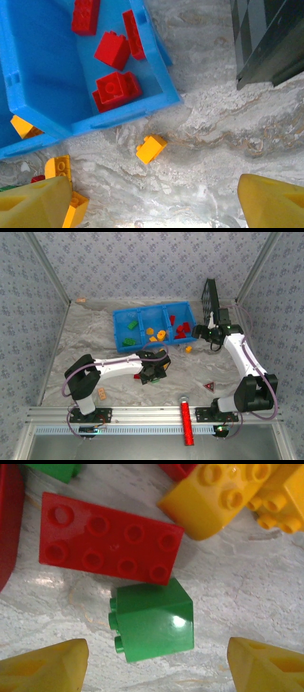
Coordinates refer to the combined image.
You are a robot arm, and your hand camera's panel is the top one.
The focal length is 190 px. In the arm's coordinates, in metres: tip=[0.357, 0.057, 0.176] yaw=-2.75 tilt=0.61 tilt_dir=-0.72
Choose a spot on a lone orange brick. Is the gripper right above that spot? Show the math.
Lone orange brick: pixel (151, 147)
Going straight down, the gripper lands at: (190, 152)
Error right in the picture: about -0.043 m
Error up in the picture: about 0.008 m
Picture right, in the arm's axes = (cos(yaw), sin(yaw)) = (cos(-2.75), sin(-2.75)) = (-0.924, -0.382)
Picture up, in the arm's axes = (-sin(yaw), cos(yaw)) = (0.382, -0.924)
Move = error right * picture right + error up * picture up = -0.043 * (-0.924, -0.382) + 0.008 * (0.382, -0.924) = (0.043, 0.009) m
Goal = tip + move = (0.357, 0.057) + (0.043, 0.009) = (0.400, 0.066) m
Distance to move = sqrt(0.043^2 + 0.009^2) = 0.044 m
Lined up (within 0.02 m)? 0.044 >= 0.02, so no
